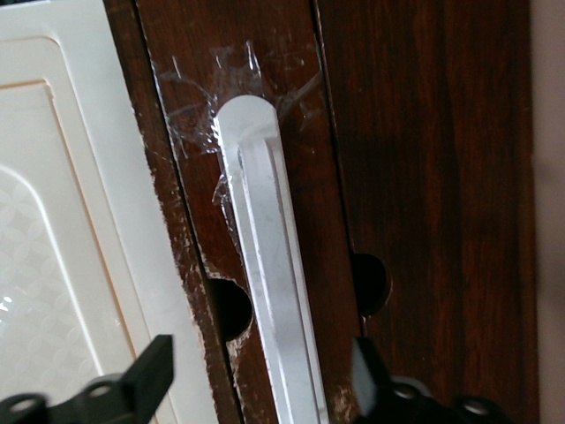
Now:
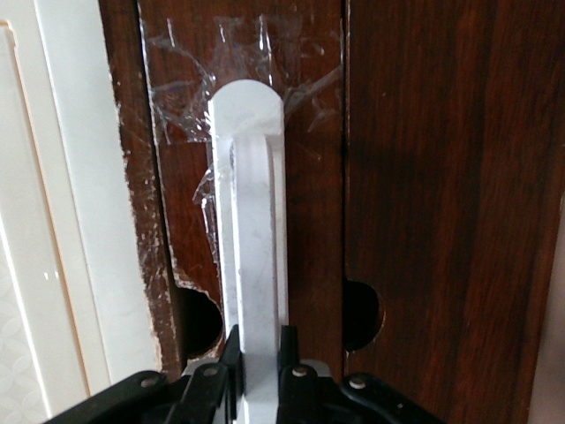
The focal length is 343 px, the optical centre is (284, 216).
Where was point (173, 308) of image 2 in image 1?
[208, 298]
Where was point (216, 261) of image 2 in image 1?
[239, 252]
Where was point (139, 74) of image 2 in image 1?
[155, 104]
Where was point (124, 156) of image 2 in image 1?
[152, 174]
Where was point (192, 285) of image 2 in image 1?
[221, 275]
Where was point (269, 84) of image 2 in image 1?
[262, 96]
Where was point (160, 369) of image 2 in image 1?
[204, 353]
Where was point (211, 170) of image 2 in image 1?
[224, 175]
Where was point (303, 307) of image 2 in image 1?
[319, 282]
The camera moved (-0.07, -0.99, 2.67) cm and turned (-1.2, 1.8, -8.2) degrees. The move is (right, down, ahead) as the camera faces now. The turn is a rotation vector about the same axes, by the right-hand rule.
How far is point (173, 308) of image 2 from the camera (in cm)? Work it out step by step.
Match in image 1: (208, 298)
Lens distortion: small
With the camera's turn undone = (208, 298) rotated by (1.2, -1.8, 8.2) degrees = (187, 279)
Disparity in y = 279 - 308 = -29 px
Pixels from centre = 279 - 216 = 63 px
Depth = (focal length * move down - pixels from centre * move ahead) / disparity = (343 * (-0.99) - 63 * 2.67) / (-29) = (-339.57 - 168.21) / (-29) = -507.78 / (-29) = 17.5 cm
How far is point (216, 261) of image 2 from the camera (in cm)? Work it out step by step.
Match in image 1: (239, 252)
Lens distortion: small
With the camera's turn undone = (239, 252) rotated by (1.2, -1.8, 8.2) degrees = (224, 237)
Disparity in y = 237 - 261 = -24 px
Pixels from centre = 237 - 216 = 21 px
Depth = (focal length * move down - pixels from centre * move ahead) / disparity = (343 * (-0.99) - 21 * 2.67) / (-24) = (-339.57 - 56.07) / (-24) = -395.64 / (-24) = 16.5 cm
